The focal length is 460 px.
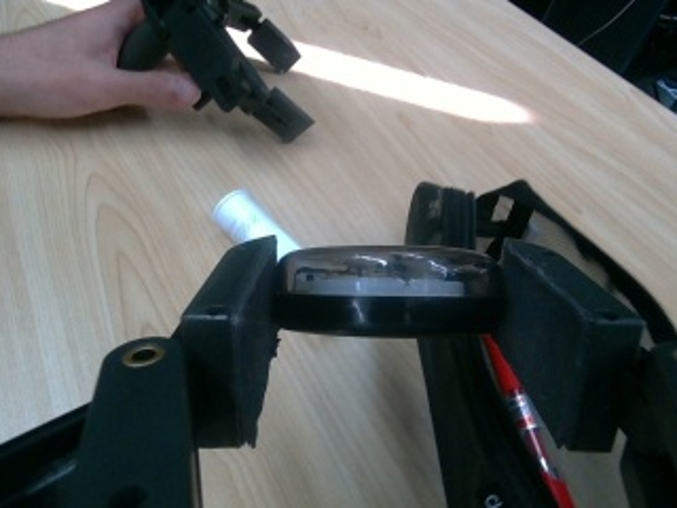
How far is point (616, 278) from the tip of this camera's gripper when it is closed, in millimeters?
123

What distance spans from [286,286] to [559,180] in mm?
306

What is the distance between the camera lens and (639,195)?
0.336m

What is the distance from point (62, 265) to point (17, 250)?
0.027 metres

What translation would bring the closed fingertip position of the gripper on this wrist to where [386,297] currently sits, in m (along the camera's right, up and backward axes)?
(-0.001, -0.002, 0.025)

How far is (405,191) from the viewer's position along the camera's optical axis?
12.18 inches

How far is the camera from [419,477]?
0.200m

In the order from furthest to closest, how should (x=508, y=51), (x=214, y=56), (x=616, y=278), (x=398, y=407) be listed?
(x=508, y=51), (x=214, y=56), (x=398, y=407), (x=616, y=278)

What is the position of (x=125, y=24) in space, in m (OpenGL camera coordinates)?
(-0.135, 0.146, -0.292)

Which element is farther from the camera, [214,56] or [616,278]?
[214,56]

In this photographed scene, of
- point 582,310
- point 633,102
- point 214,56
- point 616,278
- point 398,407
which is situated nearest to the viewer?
point 582,310

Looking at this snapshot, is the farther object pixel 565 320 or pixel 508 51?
pixel 508 51

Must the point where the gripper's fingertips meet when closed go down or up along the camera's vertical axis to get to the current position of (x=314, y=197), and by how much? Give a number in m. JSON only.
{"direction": "up", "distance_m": 0.042}

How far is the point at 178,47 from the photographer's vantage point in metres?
0.264

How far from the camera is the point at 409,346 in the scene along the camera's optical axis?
239 mm

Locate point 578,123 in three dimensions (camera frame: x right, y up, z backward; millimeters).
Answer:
(203, 110, -384)

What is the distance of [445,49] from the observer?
17.14 inches

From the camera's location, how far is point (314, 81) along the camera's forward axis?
0.379m

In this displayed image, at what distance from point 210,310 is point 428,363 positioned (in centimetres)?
13.5

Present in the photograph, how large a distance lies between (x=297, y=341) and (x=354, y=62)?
0.905 ft

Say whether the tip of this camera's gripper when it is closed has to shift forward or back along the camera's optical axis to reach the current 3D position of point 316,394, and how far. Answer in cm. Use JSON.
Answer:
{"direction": "forward", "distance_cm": 10.5}

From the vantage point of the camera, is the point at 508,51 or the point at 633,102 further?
the point at 508,51

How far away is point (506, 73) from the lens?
422mm

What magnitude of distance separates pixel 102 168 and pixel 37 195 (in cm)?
4.0

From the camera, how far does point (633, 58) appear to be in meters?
1.362

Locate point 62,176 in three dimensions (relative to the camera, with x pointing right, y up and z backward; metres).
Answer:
(-0.170, 0.047, -0.282)
